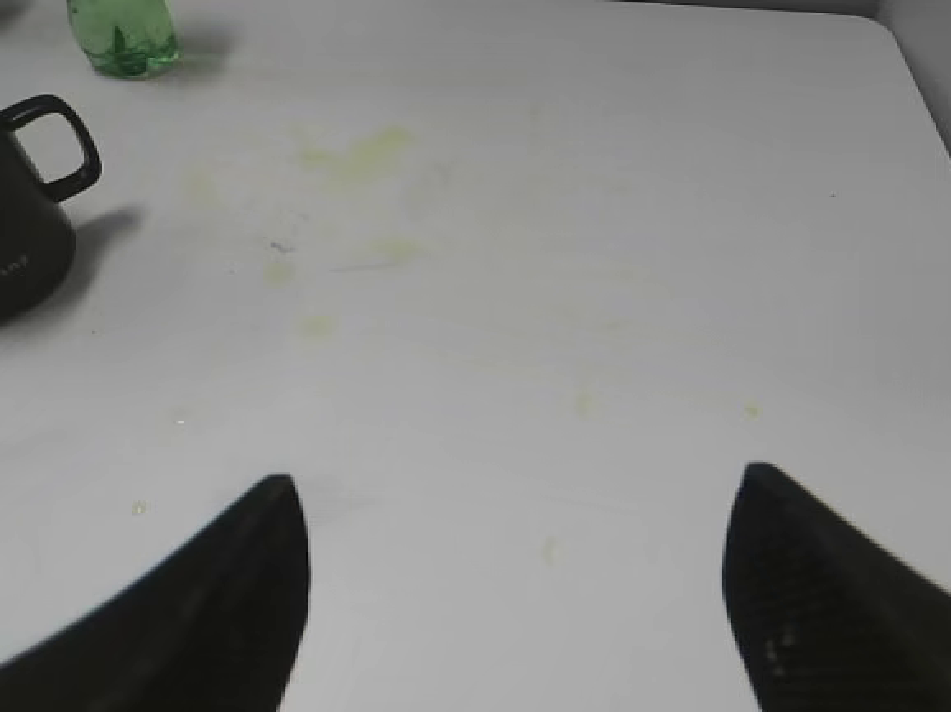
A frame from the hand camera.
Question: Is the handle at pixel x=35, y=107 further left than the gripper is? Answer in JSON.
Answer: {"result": true}

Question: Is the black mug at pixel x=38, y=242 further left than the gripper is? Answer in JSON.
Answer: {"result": true}

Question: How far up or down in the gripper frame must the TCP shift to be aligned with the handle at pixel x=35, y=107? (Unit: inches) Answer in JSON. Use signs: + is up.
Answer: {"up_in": 1.0}

